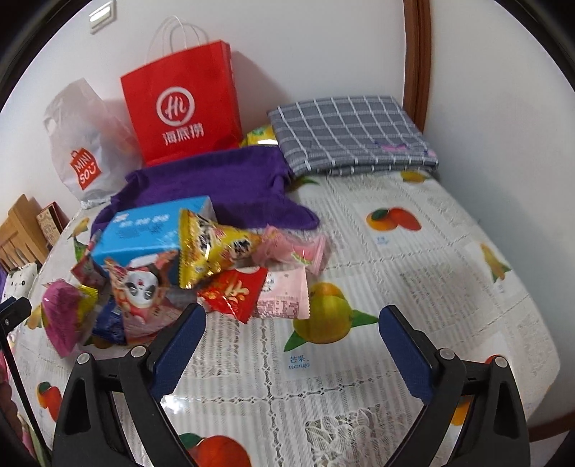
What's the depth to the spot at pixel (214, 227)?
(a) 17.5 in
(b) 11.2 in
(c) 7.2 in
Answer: c
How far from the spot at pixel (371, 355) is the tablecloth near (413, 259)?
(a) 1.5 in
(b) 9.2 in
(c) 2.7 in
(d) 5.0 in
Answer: d
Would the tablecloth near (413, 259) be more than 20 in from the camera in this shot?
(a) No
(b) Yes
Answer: a
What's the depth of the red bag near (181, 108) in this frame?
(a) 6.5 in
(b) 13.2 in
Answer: b
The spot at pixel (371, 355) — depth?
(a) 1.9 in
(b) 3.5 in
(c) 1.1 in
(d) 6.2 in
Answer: d
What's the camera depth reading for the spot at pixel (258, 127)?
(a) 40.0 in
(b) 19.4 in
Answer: b
